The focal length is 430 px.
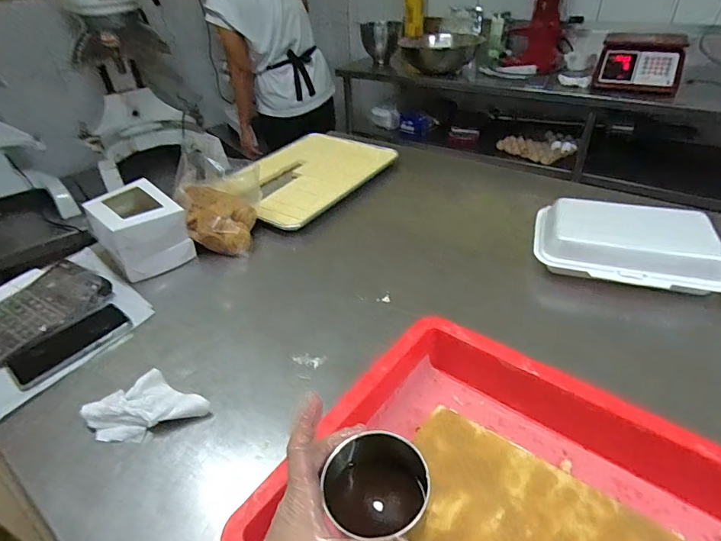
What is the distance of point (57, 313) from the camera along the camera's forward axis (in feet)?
2.412

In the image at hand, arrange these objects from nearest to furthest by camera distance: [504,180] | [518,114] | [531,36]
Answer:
[504,180], [531,36], [518,114]

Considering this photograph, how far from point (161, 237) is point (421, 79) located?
1919 millimetres

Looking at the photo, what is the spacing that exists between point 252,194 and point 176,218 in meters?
0.177

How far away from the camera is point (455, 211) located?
959 mm

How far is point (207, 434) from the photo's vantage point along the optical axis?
0.551 meters

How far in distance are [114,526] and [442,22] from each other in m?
2.473

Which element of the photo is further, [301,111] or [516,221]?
[301,111]

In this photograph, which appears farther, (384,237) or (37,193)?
(37,193)

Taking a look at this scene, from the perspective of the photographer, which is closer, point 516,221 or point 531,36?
point 516,221

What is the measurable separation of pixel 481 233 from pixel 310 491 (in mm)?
665

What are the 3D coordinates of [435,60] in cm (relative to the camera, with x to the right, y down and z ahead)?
(35.4, -99.3, 203.0)

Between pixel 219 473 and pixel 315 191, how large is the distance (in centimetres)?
71.0

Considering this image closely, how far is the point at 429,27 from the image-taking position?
8.480ft

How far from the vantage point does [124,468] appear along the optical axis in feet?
1.715

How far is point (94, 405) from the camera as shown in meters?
0.571

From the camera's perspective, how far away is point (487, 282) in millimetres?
747

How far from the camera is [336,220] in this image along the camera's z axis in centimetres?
97.2

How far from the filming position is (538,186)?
1.125m

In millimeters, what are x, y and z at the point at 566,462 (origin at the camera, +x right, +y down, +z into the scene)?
(229, 214, 484)

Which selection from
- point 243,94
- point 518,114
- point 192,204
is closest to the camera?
point 192,204

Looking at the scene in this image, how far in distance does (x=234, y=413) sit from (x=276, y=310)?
20.9 centimetres

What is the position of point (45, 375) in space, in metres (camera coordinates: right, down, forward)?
(-0.475, 0.159, 0.649)
